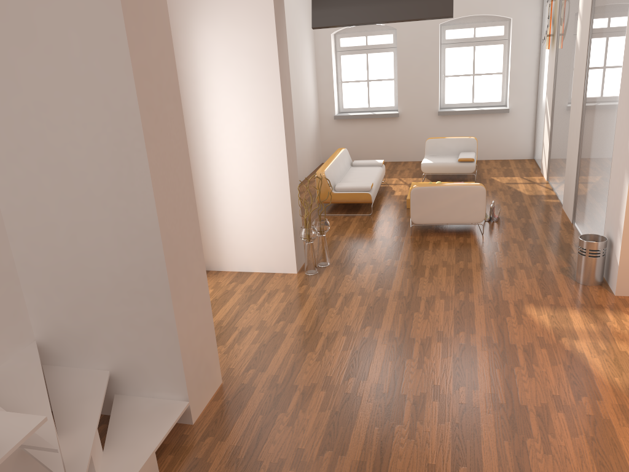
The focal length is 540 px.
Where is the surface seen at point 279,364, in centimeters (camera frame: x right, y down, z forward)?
(-28, 103, 435)

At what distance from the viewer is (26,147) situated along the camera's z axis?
10.8ft

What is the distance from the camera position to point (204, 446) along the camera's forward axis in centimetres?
350

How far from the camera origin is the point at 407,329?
4.73 meters

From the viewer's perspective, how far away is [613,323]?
4590mm

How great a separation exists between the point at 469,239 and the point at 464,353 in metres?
2.64

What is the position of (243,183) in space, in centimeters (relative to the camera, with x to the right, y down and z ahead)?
(-76, -57, 587)

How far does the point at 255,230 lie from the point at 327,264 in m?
0.91

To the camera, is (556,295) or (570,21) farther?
(570,21)

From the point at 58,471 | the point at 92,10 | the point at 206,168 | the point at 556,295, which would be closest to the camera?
the point at 58,471

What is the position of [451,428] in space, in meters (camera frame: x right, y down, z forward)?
(0.88, 1.24, 3.50)

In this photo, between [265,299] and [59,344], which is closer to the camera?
[59,344]

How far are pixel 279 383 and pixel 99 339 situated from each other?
4.35 ft

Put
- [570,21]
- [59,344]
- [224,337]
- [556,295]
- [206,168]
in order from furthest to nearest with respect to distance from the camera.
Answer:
[570,21] > [206,168] > [556,295] > [224,337] > [59,344]

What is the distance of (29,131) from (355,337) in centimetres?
290

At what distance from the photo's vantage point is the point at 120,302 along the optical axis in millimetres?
3512

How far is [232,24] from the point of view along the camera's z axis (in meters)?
5.33

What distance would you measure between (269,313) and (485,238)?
3030mm

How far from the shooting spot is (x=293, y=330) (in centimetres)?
486

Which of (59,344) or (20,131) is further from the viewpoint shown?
(59,344)

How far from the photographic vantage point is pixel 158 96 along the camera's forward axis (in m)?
3.22

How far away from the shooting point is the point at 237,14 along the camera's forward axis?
5.29m

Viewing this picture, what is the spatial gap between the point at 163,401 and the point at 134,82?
2076 millimetres
